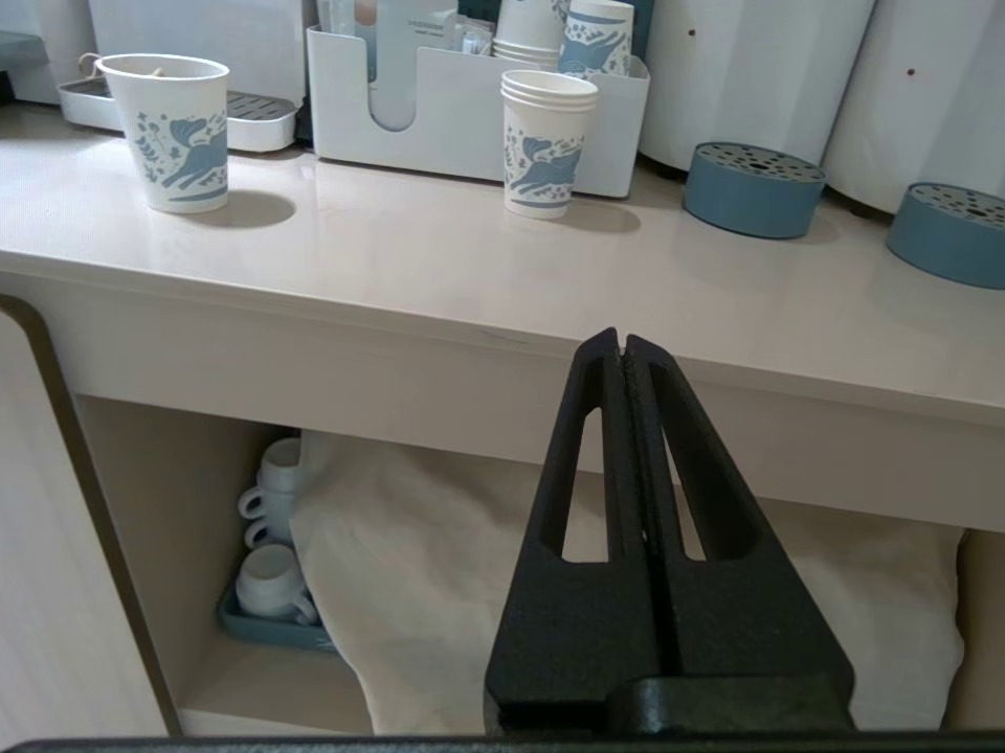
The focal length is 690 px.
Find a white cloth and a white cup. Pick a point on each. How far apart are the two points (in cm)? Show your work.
White cloth: pixel (410, 514), depth ~ 68.8 cm
White cup: pixel (271, 597), depth ~ 71.6 cm
Difference across the image ~ 18.1 cm
Depth difference = 71.6 - 68.8 = 2.8 cm
Straight-line distance = sqrt(difference across the image**2 + depth difference**2) = sqrt(18.1**2 + 2.8**2) = 18.3 cm
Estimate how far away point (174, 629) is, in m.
0.64
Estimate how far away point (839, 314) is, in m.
0.48
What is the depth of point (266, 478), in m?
0.73
